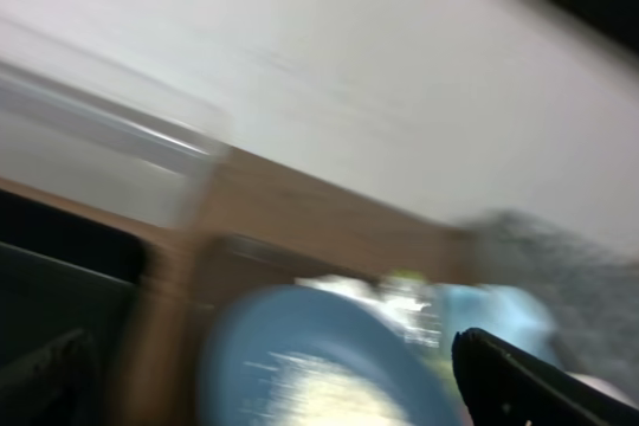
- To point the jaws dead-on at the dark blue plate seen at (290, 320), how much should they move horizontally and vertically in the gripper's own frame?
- Right by 0.014 metres / down by 0.150 metres.
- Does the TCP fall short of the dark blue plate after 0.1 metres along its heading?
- Yep.
